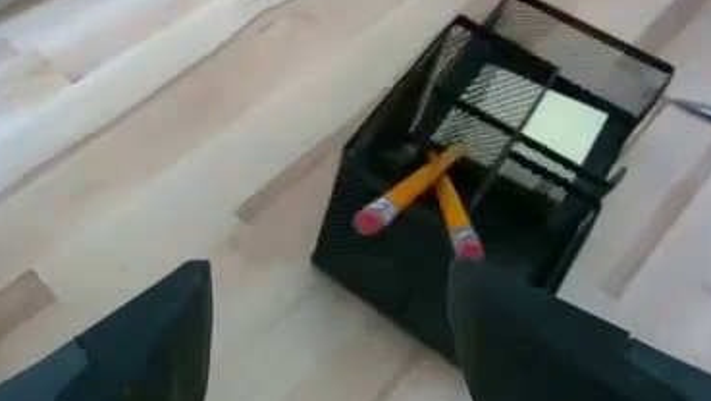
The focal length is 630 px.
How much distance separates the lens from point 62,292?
295 millimetres

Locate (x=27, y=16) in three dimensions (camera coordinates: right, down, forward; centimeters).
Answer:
(-21.6, -12.1, 38.3)

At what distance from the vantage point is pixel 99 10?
39.5cm

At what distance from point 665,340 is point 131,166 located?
0.294 meters

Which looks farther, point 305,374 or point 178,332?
point 305,374

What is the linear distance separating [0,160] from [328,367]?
21.2 centimetres

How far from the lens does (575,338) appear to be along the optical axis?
0.257ft

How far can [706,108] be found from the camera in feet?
1.405

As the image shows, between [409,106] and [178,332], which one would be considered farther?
[409,106]

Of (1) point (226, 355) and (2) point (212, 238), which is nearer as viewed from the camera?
(1) point (226, 355)

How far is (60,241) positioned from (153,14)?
0.569 feet

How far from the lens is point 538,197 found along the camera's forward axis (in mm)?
356

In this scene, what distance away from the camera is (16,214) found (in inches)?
12.26

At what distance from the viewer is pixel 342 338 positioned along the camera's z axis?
0.309 meters

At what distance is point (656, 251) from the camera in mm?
366

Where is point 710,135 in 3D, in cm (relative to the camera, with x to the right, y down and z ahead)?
(22.0, -4.1, 41.9)

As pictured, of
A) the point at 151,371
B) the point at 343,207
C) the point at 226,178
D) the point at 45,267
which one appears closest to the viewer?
the point at 151,371

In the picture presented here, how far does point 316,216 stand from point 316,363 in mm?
80

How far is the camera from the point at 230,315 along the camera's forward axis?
0.304 m

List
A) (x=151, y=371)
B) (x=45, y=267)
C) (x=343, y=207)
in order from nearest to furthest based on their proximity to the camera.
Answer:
1. (x=151, y=371)
2. (x=343, y=207)
3. (x=45, y=267)

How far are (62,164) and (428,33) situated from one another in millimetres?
252

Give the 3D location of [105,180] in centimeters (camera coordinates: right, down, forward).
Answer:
(-13.9, -1.1, 33.1)

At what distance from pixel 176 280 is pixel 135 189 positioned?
0.837 feet
